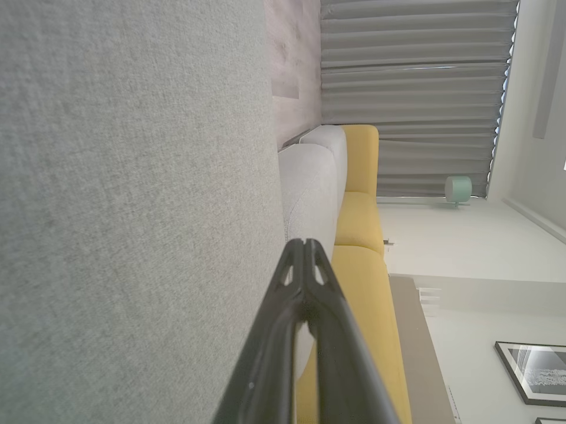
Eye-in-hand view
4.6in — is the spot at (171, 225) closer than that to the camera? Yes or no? no
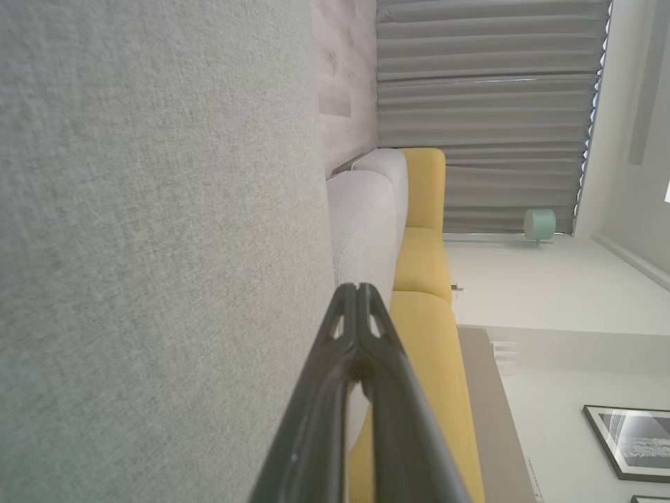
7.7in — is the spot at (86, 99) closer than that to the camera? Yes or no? yes
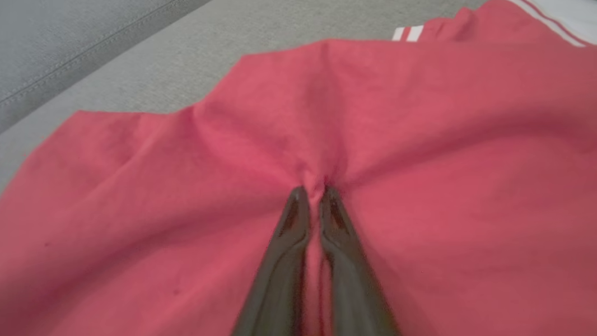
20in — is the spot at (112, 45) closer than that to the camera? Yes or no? yes
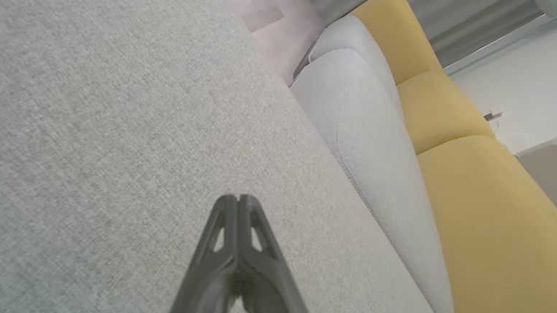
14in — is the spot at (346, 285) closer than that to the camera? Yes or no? yes
